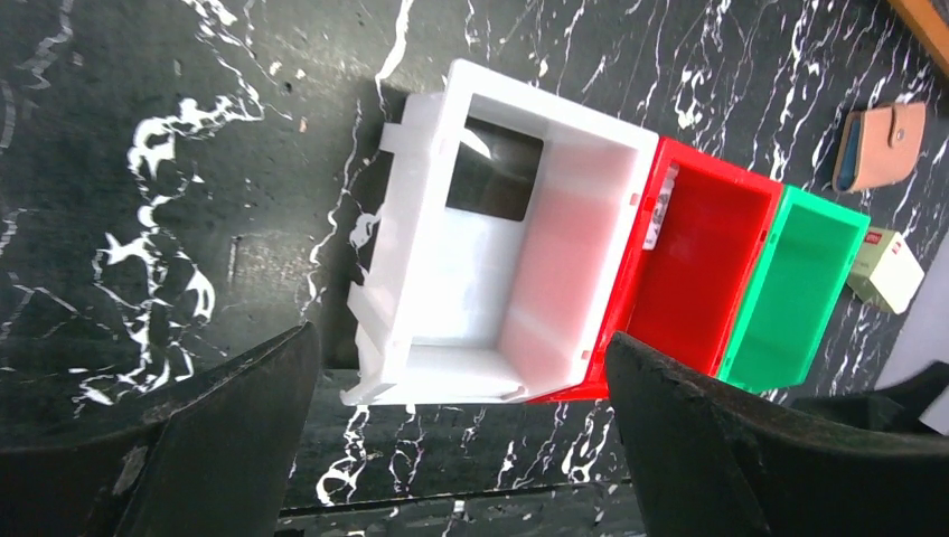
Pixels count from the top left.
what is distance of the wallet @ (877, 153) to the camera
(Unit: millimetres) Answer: ~451 mm
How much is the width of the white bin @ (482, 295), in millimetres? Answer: ~128 mm
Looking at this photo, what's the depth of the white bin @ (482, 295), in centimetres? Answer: ~32.2 cm
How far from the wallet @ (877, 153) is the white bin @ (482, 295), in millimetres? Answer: ~419 mm
